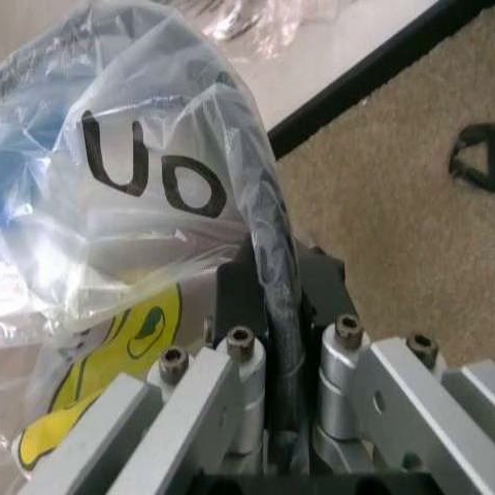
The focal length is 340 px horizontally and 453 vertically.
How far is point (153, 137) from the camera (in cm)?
12.0
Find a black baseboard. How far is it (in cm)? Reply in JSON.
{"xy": [376, 69], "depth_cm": 45.0}
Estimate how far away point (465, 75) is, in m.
0.409
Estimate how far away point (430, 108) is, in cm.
42.7
